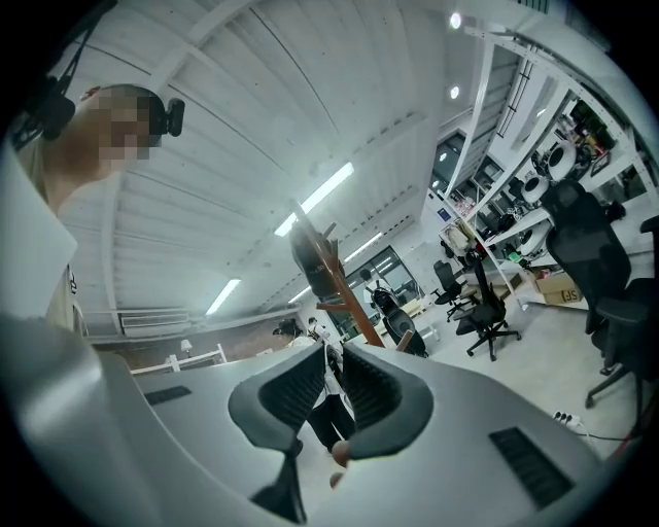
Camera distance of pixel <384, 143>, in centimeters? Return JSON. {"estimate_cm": 165.6}
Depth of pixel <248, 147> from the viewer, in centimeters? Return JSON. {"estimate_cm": 110.7}
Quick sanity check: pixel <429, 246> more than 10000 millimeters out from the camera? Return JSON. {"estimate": false}
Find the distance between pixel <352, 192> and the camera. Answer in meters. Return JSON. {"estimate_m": 2.451}
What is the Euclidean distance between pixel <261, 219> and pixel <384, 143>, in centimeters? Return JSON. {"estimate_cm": 193.3}
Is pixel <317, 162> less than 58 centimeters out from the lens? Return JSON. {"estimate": false}
